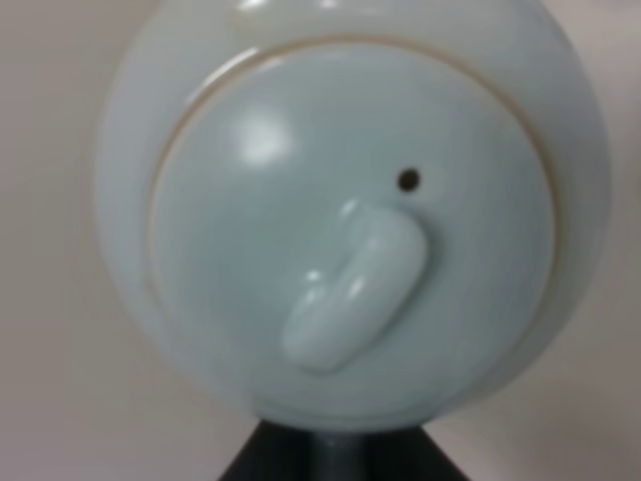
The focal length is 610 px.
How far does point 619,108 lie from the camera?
0.524 ft

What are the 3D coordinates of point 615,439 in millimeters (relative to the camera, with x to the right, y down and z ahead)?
(80, 54, 169)

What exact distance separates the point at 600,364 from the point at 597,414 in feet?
0.048

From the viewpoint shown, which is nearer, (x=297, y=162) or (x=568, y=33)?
(x=297, y=162)

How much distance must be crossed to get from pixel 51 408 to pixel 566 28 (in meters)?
0.234

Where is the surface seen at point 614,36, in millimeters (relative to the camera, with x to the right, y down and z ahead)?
(75, -54, 159)

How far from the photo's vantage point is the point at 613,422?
16.9cm

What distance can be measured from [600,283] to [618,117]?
0.044 m

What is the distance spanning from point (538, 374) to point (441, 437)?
0.056m

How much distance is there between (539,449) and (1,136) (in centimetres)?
23.7

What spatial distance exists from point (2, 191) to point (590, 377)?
0.232 meters

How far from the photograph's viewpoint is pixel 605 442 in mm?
171

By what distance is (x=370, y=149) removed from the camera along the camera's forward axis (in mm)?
78

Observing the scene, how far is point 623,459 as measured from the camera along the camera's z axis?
0.548ft

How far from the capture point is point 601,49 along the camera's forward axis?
0.163 m

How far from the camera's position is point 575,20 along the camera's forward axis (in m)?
0.168

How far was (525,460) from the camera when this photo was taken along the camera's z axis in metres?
0.196

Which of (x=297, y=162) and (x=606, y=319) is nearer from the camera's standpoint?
(x=297, y=162)

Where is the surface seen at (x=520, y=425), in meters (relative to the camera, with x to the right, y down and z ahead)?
(0.062, 0.058, 0.197)

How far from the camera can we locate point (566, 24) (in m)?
0.171
